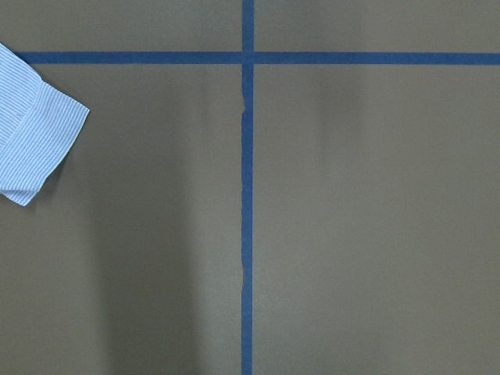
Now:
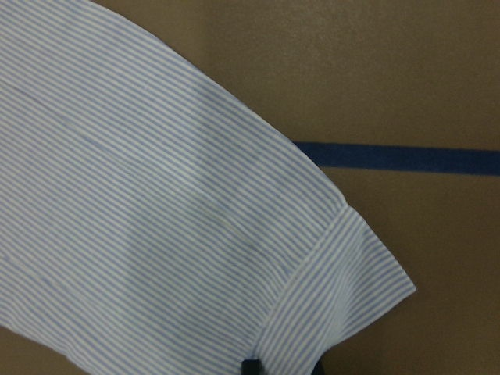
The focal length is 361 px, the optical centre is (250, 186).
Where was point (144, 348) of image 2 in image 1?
out of view
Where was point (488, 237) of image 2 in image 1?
[117, 97]
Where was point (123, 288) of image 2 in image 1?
out of view
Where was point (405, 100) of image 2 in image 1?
[72, 32]
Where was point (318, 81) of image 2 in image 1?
[30, 23]
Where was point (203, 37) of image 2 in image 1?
out of view
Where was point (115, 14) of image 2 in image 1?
out of view
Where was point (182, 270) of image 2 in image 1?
out of view
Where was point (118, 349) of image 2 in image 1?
out of view
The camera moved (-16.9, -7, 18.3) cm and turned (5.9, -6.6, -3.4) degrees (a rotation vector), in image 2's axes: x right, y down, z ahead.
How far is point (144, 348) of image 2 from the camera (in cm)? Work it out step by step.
Same point in image 1: out of view, so can't triangulate
Depth by eye ≈ 15.4 cm
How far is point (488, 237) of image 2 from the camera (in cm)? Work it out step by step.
Same point in image 1: (117, 97)
Lens distortion: small
Corrected for the turn = (117, 97) rotated by (-5.9, 6.6, 3.4) degrees = (169, 132)
Parallax in x = 169 - 488 = -319 px
Pixels from centre = 169 - 250 = -81 px
Depth = (focal length × move right - pixels from centre × move ahead) / parallax = (361 × (-16.9) - (-81) × 18.3) / (-319) = (-6100.9 - (-1482.3)) / (-319) = -4618.6 / (-319) = 14.5 cm
